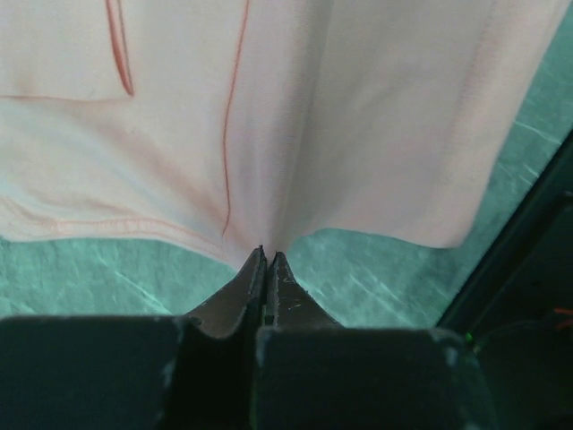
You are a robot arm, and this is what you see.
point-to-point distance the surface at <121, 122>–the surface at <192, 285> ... 104 mm
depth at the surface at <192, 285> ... 220 mm
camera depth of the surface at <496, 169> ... 177 mm
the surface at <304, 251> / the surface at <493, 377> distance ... 122 mm
